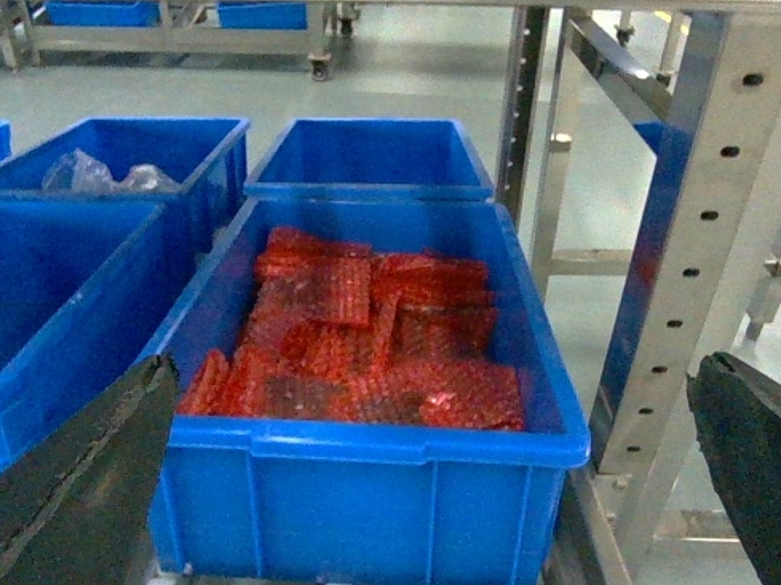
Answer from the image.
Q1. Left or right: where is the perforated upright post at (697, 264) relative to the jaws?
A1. right

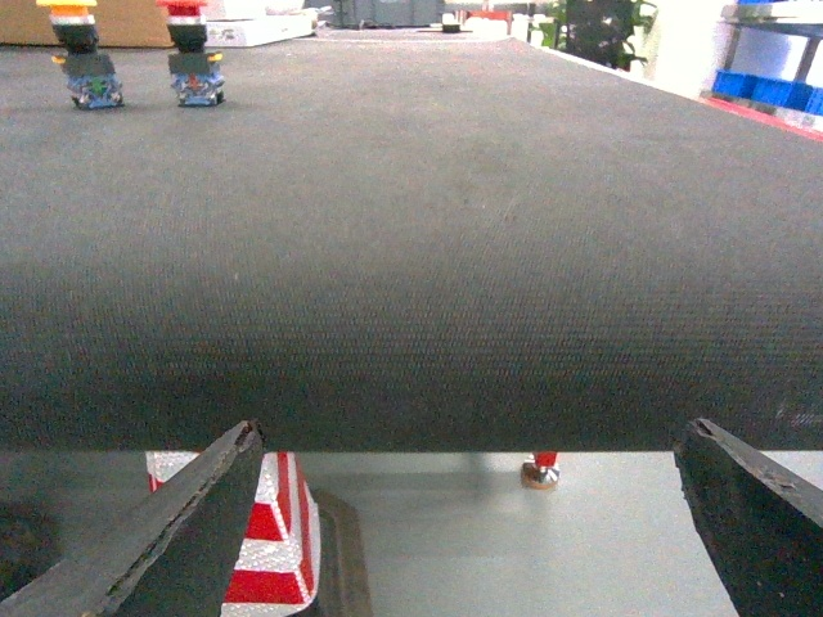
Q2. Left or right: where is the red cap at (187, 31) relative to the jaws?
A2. left

